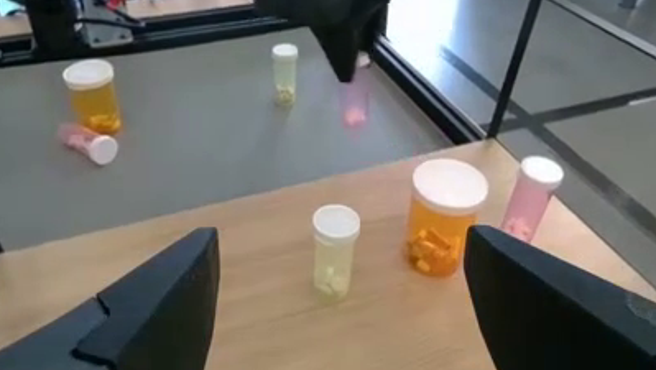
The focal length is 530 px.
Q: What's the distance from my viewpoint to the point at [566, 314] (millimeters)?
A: About 79 millimeters
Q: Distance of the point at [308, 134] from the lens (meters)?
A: About 0.551 meters
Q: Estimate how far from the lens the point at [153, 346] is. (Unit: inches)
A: About 2.7 inches
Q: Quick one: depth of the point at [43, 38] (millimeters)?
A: About 619 millimeters
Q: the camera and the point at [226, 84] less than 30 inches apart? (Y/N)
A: Y
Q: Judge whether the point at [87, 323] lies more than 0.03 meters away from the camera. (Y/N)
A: Y
